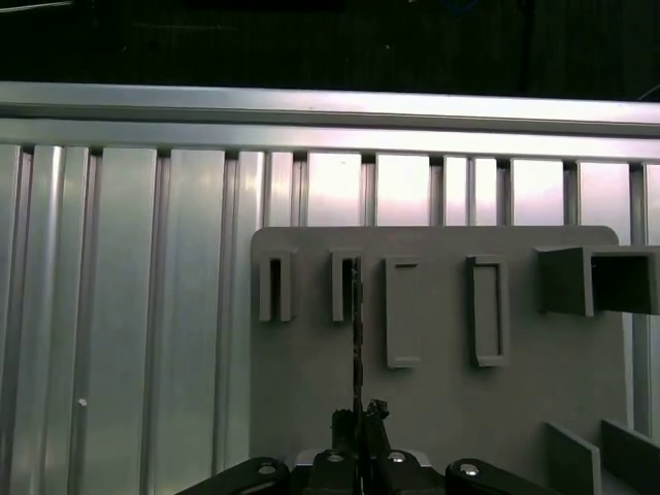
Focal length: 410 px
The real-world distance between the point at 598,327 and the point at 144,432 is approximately 10 in.
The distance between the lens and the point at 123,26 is 41 in.
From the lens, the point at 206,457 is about 9 in away.
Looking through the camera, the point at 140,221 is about 9 in away.
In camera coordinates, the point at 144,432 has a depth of 9 in.
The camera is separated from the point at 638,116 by 9 in.
